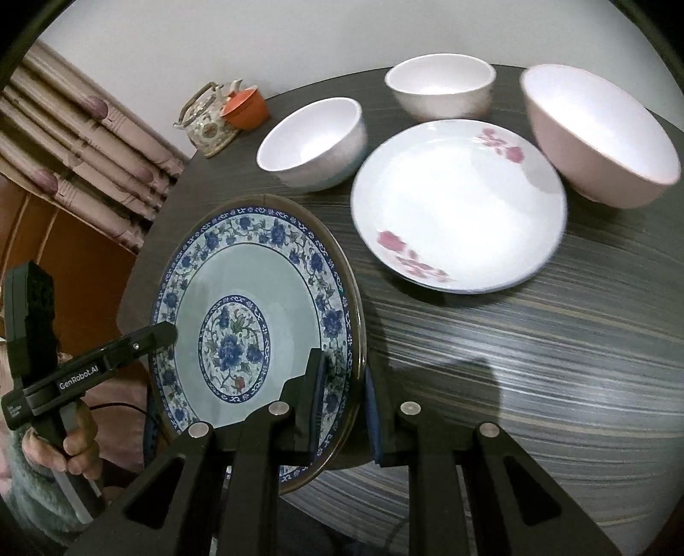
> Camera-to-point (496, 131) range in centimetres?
17.0 centimetres
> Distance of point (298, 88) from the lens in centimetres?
41.5 centimetres
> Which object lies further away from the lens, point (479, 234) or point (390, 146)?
point (390, 146)
